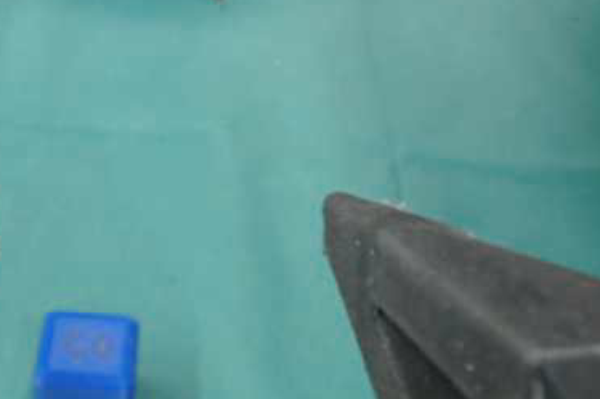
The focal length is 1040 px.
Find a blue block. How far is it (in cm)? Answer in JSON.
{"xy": [87, 366], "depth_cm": 40.1}
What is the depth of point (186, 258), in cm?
50.2
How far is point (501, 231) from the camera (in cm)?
53.6
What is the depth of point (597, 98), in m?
0.629
